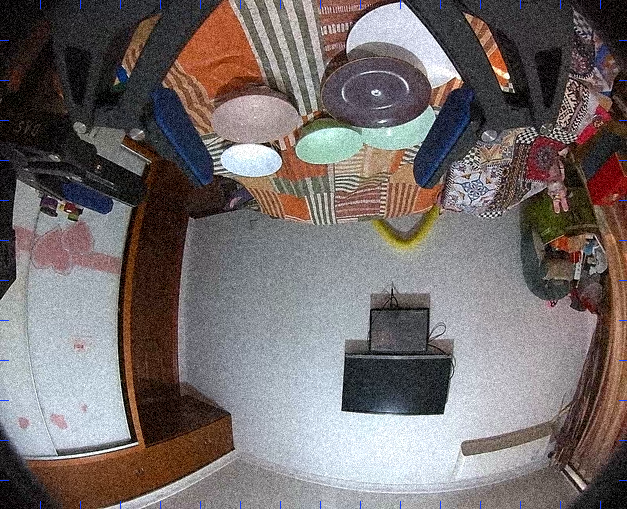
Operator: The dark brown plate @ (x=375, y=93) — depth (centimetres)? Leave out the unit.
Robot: 34.5
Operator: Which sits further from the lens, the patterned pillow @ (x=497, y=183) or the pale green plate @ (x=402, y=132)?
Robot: patterned pillow
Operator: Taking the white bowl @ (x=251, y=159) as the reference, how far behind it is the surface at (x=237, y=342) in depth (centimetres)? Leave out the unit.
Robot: 136.6
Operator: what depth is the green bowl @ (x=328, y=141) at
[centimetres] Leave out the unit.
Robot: 50.7
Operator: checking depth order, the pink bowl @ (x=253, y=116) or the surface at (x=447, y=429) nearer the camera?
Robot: pink bowl @ (x=253, y=116)
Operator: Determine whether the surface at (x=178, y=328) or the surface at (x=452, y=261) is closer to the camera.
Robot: surface at (x=452, y=261)
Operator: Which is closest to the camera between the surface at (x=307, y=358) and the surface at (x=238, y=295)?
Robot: surface at (x=307, y=358)
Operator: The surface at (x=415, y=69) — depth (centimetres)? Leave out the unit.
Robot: 25.7
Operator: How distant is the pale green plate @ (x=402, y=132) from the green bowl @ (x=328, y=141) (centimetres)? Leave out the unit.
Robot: 17.5
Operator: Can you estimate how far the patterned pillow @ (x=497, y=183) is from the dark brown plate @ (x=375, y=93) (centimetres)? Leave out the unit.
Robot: 60.9
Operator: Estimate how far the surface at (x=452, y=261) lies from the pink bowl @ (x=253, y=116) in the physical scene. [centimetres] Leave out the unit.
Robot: 150.5
